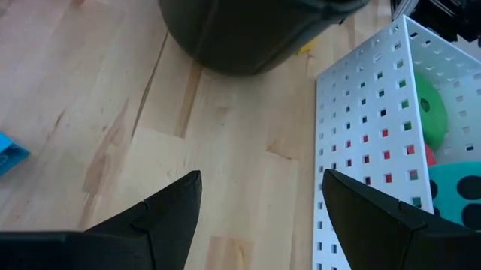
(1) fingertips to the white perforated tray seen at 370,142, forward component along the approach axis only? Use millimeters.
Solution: The white perforated tray seen at 370,142 is 111 millimeters ahead.
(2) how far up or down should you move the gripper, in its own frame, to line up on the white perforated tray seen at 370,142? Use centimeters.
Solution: The up/down move of the end effector in its own frame that lines it up with the white perforated tray seen at 370,142 is 2.5 centimeters down.
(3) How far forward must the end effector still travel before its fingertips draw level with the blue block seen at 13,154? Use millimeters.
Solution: Roughly 52 millimeters ahead of the tips.
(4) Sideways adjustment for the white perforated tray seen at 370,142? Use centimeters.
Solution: Close to 10.7 centimeters right.
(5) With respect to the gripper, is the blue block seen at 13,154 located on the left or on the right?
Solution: Left.
